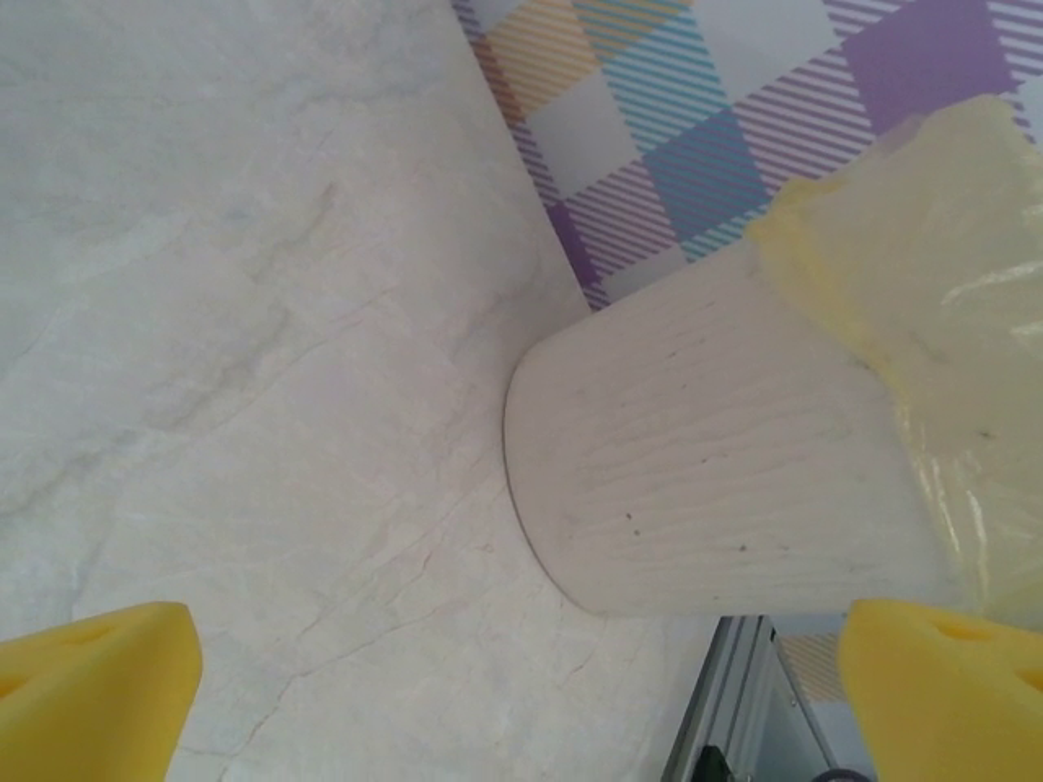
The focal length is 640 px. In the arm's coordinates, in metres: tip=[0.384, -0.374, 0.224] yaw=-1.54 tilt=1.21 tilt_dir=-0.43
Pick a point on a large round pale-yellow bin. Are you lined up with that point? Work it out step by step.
Large round pale-yellow bin: at (717, 473)
Spot straight below the gripper: (38, 711)
Offset right in the picture: about 0.224 m
Offset up in the picture: about 0.115 m
Picture right, in the arm's axes = (cos(yaw), sin(yaw)) = (cos(-1.54), sin(-1.54)) = (0.031, -1.000)
Picture up, in the arm's axes = (-sin(yaw), cos(yaw)) = (1.000, 0.031)
Move = offset right * picture right + offset up * picture up = 0.224 * (0.031, -1.000) + 0.115 * (1.000, 0.031) = (0.122, -0.220) m
New position = tip + move = (0.384, -0.374) + (0.122, -0.220) = (0.506, -0.594) m
Length of the move = sqrt(0.122^2 + (-0.220)^2) = 0.252 m
Lined up (within 0.02 m)? 0.252 >= 0.02, so no
